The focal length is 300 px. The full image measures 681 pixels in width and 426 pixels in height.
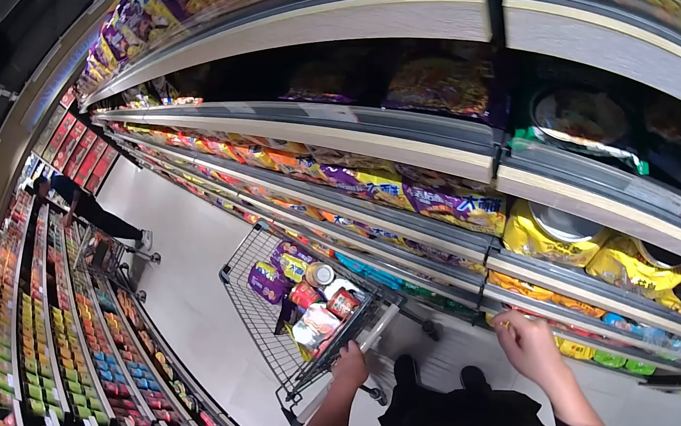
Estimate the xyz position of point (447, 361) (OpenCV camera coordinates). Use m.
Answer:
(0.540, 0.762, 1.324)

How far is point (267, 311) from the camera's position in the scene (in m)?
1.31

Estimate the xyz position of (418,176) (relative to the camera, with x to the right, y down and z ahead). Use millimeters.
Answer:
(134, -64, 499)

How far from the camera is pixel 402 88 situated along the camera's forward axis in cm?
35.1

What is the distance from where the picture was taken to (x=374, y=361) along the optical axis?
1490mm

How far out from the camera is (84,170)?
343.0cm

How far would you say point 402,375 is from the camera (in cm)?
136.9

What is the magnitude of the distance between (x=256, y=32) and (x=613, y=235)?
1.915ft

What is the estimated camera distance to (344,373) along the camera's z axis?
2.021 ft

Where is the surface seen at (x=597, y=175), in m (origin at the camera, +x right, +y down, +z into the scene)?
(0.286, -0.043, 0.239)

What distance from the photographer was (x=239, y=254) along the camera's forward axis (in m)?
1.31

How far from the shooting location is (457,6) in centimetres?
15.7

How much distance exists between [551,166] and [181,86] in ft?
2.77

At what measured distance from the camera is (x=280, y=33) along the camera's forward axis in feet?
0.87

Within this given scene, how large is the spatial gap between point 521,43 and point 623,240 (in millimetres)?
406

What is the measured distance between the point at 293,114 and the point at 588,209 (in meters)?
0.44
